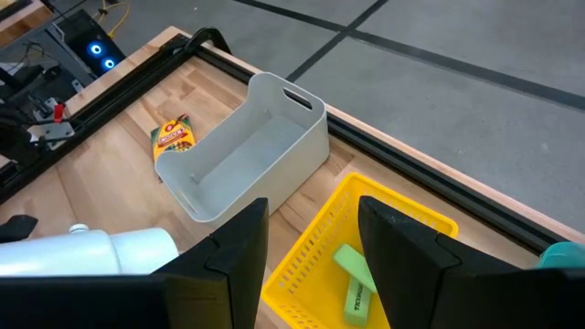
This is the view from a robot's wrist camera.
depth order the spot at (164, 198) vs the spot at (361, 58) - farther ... spot at (361, 58)
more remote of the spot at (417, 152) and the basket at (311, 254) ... spot at (417, 152)
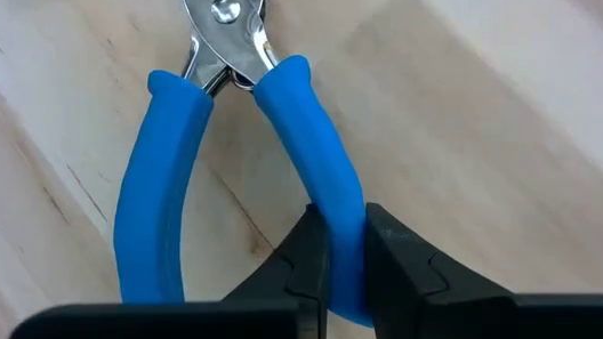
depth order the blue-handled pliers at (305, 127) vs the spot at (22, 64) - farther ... spot at (22, 64)
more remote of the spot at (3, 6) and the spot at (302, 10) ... spot at (3, 6)
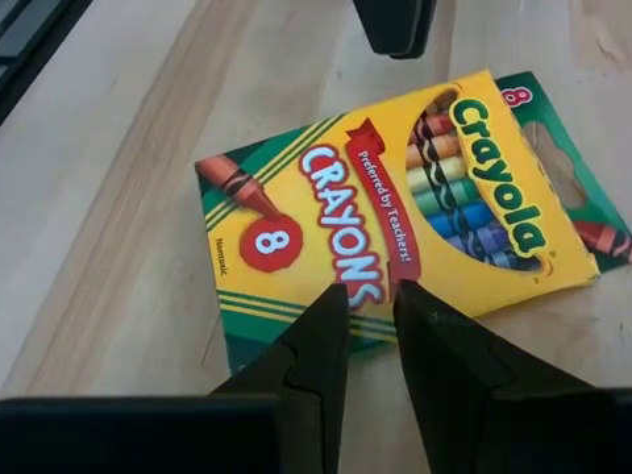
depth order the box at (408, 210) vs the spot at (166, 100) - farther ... spot at (166, 100)
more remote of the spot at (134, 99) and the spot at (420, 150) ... spot at (134, 99)
